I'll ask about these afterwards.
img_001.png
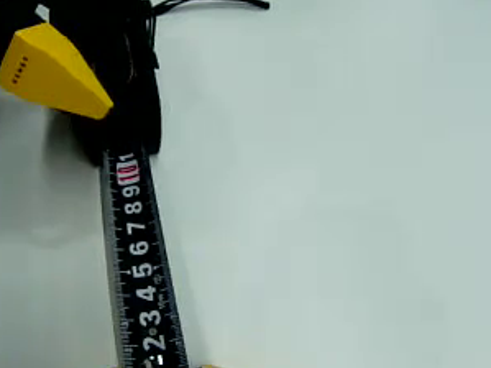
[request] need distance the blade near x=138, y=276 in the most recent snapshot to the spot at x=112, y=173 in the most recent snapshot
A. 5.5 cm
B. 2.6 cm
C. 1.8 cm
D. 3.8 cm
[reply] A.
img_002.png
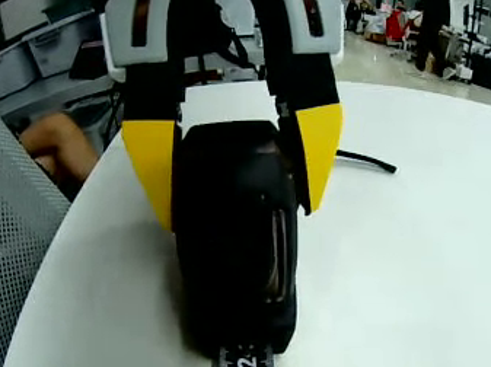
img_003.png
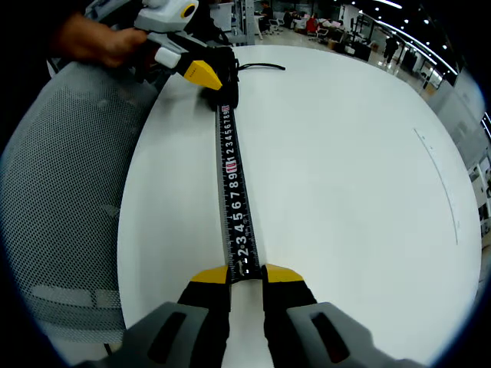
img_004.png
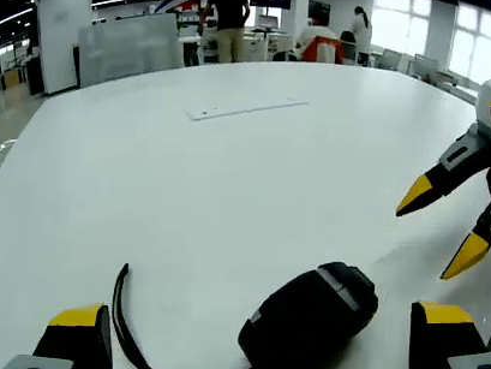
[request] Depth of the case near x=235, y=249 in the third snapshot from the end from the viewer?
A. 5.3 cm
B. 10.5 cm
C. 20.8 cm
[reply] B.
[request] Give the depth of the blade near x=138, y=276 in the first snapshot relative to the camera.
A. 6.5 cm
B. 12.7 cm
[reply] B.
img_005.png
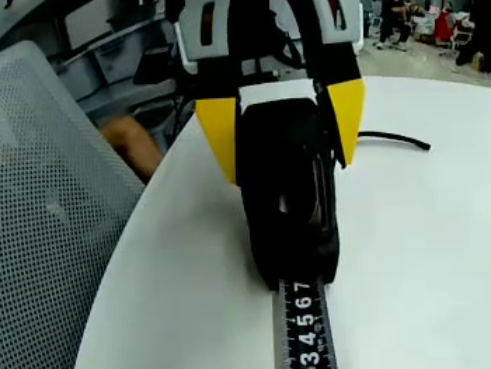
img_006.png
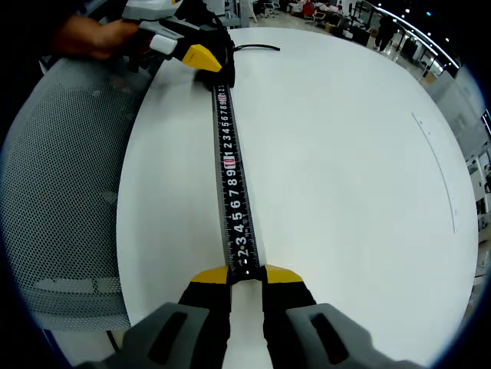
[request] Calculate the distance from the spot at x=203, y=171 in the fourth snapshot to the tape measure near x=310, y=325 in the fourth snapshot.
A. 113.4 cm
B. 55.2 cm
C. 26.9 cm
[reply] C.
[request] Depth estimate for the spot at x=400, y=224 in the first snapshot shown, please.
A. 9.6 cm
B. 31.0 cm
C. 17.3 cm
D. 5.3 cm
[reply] C.
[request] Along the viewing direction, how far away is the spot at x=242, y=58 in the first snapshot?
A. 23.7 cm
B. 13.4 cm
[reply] A.
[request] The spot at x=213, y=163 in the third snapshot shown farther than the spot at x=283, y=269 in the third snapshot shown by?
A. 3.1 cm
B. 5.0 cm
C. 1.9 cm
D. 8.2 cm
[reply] D.
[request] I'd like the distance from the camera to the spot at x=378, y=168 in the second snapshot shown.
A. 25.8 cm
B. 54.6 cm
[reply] A.
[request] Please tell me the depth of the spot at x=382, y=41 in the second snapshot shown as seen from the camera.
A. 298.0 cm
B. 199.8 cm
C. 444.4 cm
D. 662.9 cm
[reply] C.
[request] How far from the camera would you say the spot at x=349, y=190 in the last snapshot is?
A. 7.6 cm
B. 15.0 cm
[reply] B.
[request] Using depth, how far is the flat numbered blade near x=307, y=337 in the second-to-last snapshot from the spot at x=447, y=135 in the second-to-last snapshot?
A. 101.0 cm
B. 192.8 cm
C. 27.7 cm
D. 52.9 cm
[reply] C.
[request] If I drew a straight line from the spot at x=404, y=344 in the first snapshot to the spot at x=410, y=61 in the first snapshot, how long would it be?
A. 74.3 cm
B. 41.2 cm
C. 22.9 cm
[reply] C.
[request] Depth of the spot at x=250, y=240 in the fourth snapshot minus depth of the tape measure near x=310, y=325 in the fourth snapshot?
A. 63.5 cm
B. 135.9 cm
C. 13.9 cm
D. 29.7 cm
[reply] C.
